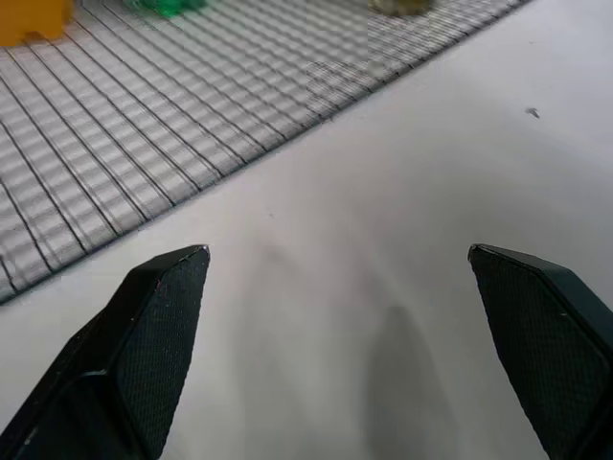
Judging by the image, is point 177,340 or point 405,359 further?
point 405,359

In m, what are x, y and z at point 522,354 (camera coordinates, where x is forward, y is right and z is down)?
(0.077, 0.043, 0.025)

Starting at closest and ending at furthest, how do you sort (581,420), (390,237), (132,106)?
(581,420), (390,237), (132,106)

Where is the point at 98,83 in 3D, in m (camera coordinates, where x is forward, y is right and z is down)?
(0.214, -0.120, -0.084)

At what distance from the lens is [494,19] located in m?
0.267

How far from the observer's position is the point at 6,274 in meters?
0.134

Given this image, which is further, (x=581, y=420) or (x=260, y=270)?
(x=260, y=270)

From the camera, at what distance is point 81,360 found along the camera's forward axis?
2.28 inches

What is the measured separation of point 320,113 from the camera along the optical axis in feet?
0.638

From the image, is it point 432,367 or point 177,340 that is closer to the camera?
point 177,340

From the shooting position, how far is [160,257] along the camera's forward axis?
0.286ft

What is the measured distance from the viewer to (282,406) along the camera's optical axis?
0.351 feet

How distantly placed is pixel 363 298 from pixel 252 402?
0.048 metres

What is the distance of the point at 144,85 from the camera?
0.212m

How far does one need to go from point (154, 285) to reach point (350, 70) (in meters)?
0.190

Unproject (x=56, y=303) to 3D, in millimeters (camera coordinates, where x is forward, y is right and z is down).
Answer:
(127, -86, 24)

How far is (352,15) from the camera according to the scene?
0.885ft

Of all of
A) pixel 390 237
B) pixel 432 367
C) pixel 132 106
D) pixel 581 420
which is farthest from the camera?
pixel 132 106

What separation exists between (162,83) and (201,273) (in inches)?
6.34

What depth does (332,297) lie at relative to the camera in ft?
0.424

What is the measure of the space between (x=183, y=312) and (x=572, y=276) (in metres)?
0.079

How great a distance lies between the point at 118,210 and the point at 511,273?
0.467 ft

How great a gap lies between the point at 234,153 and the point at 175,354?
0.380 ft
